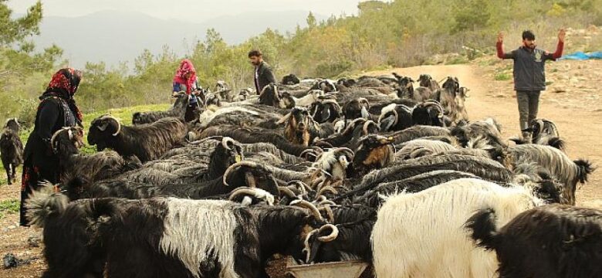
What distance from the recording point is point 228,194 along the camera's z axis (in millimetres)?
5172

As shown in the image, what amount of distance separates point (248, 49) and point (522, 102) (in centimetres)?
2170

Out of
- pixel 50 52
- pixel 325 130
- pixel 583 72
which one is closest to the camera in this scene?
pixel 325 130

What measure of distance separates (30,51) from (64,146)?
16920 millimetres

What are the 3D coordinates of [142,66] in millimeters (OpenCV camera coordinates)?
(-9554, -4394, 38812)

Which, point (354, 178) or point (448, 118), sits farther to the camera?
point (448, 118)

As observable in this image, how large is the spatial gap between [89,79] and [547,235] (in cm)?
3733

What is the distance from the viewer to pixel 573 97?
1667cm

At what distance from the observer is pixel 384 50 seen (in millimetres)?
36219

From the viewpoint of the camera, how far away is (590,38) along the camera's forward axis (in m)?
27.0

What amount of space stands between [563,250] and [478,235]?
0.57 metres

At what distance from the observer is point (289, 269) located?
431cm

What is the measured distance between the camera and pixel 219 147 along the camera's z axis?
6648 mm

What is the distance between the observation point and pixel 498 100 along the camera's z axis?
1841 centimetres

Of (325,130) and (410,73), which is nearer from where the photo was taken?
(325,130)

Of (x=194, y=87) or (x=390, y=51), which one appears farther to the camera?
(x=390, y=51)

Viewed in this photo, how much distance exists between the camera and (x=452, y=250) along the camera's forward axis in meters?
4.04

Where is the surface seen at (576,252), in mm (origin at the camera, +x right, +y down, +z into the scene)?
(1258, 519, 2938)

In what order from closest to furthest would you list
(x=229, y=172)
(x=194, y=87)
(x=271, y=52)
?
(x=229, y=172) < (x=194, y=87) < (x=271, y=52)

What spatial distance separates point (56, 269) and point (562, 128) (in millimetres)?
10887

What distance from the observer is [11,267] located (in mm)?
6402

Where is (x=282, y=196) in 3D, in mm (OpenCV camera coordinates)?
(-163, 495, 5543)

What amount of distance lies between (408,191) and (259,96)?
801cm
